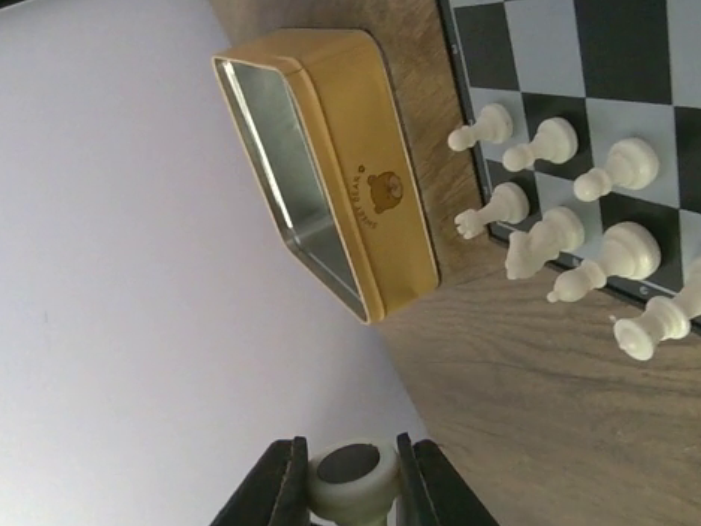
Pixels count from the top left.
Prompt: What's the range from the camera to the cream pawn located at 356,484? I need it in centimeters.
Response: 9.1 cm.

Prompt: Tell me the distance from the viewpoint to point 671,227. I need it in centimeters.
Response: 17.7 cm.

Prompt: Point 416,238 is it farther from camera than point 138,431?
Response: No.

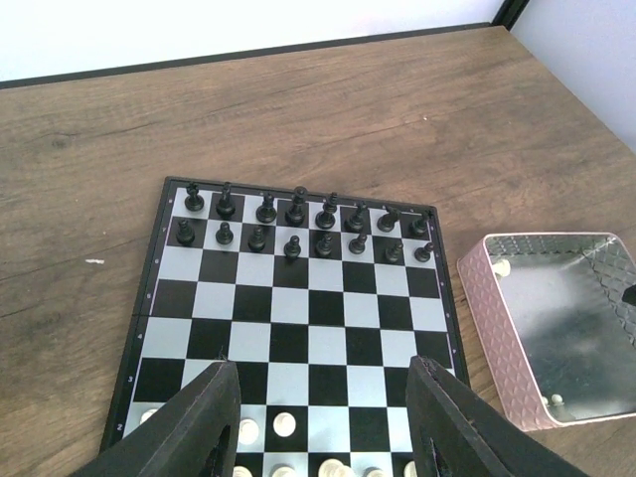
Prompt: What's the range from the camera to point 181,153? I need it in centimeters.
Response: 41.6 cm.

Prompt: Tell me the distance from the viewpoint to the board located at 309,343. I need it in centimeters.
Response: 32.1 cm.

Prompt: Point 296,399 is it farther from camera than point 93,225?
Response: No.

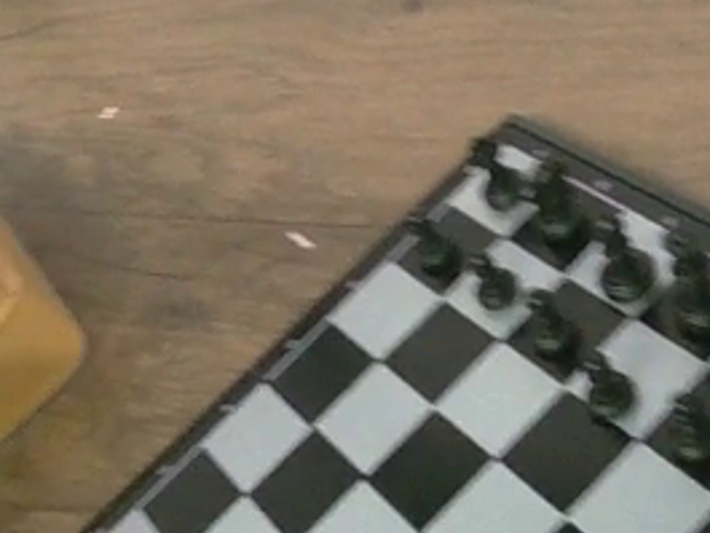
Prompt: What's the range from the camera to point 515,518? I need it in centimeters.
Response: 30.4 cm.

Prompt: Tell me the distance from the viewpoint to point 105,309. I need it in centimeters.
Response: 47.5 cm.

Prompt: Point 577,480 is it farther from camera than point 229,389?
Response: No.

